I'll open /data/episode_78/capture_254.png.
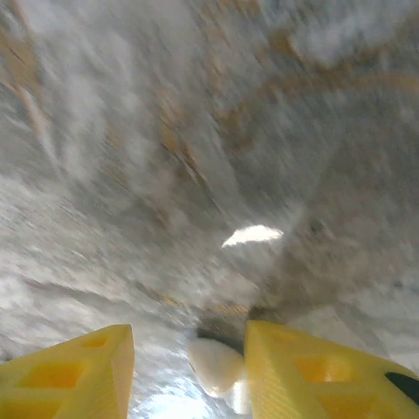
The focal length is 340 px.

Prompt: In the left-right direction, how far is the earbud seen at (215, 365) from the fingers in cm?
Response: Right by 0.7 cm.

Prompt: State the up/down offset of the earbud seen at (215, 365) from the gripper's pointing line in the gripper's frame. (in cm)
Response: Down by 0.8 cm.

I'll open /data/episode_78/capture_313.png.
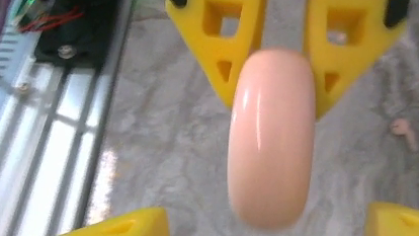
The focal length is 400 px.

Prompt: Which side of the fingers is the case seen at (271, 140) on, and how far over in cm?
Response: Right by 0.1 cm.

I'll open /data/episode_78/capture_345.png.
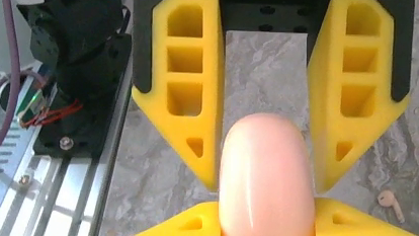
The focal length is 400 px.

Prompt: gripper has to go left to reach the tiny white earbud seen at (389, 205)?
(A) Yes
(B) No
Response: (B)

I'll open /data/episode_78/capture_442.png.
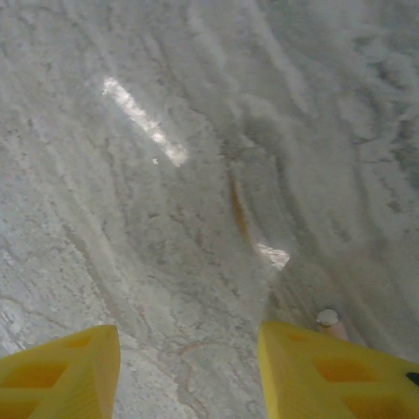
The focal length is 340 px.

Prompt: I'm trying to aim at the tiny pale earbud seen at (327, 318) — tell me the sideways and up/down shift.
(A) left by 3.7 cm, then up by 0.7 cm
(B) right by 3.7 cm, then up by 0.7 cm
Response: (B)

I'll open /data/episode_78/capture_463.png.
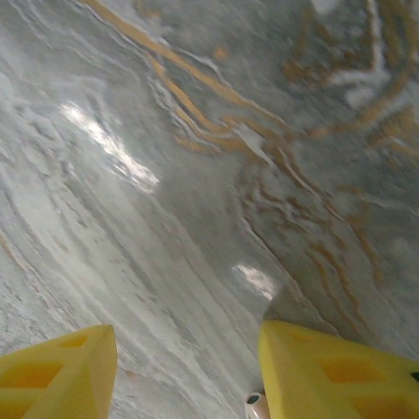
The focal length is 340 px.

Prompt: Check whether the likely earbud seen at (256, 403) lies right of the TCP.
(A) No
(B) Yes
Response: (B)

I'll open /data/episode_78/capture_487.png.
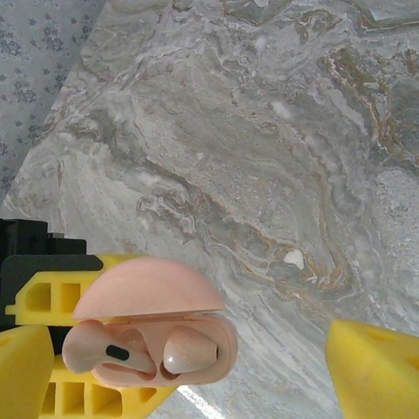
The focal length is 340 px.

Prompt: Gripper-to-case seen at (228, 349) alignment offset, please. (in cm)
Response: Right by 1.2 cm, then down by 1.0 cm.

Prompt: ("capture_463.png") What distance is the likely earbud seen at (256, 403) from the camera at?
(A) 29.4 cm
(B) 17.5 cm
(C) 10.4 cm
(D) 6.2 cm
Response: (C)

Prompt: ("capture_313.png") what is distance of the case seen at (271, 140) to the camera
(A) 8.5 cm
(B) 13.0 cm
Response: (A)

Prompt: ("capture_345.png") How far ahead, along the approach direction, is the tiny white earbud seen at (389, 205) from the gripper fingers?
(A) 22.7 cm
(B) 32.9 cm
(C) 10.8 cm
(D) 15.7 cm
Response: (A)

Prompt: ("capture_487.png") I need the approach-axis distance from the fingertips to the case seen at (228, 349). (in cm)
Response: 0.6 cm.

